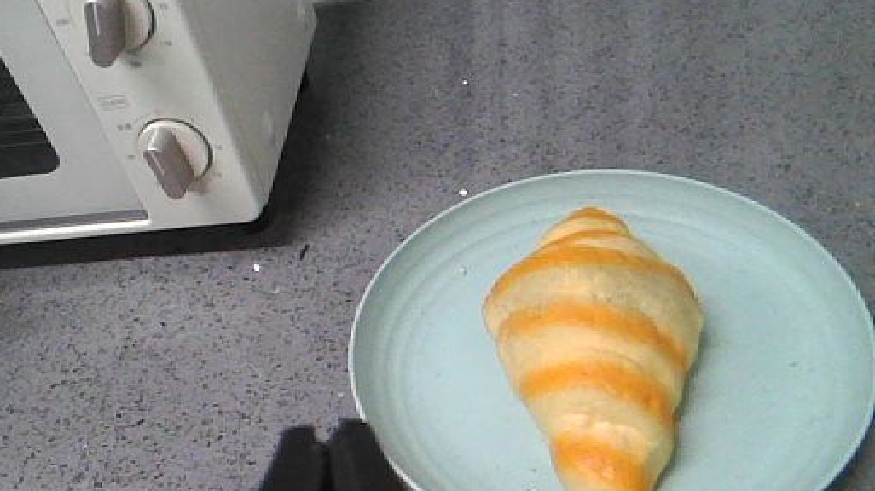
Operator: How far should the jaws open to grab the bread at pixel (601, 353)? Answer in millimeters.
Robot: Approx. 76 mm.
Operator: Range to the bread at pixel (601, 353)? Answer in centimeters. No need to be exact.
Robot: Approx. 31 cm.
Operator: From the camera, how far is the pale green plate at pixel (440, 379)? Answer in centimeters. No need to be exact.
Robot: Approx. 37 cm.
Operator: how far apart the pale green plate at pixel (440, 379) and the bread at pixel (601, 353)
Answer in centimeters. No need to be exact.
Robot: Approx. 8 cm.
